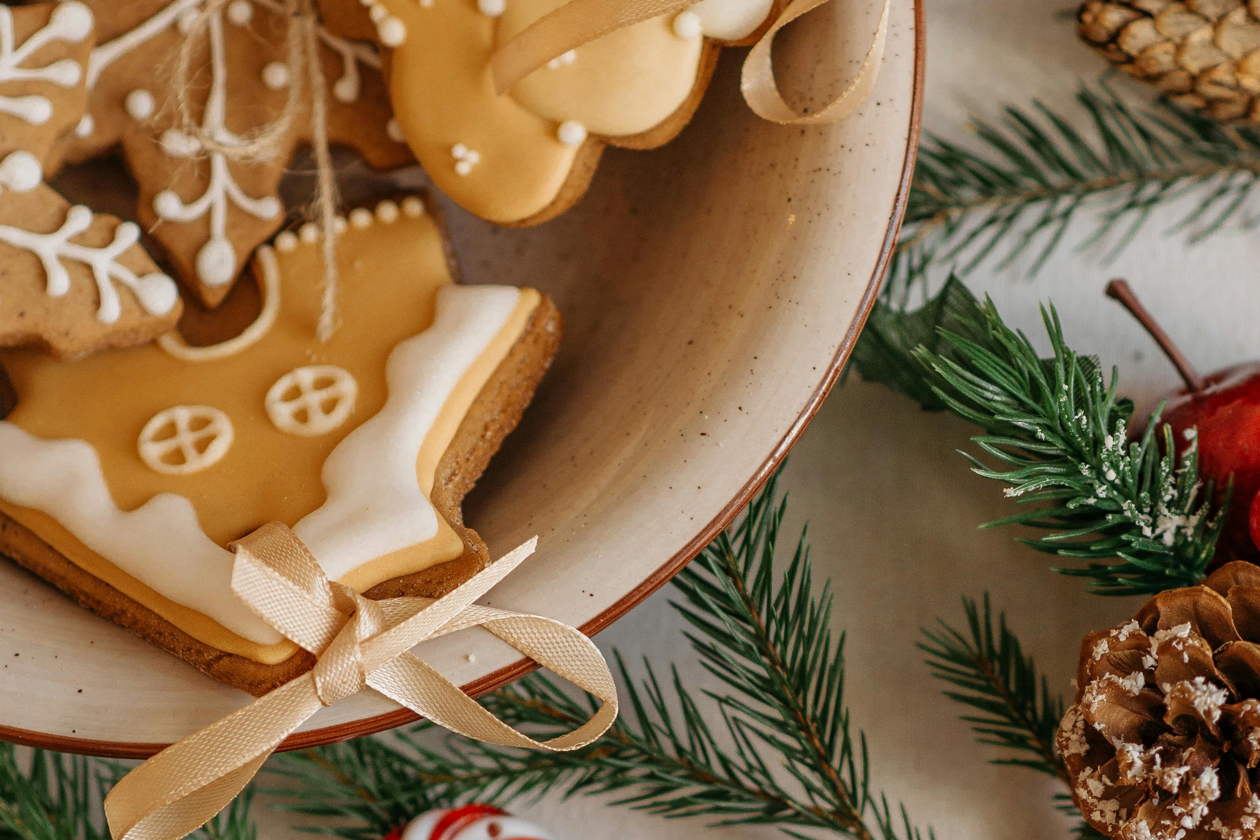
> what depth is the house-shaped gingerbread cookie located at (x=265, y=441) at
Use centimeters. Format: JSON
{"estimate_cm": 36.8}
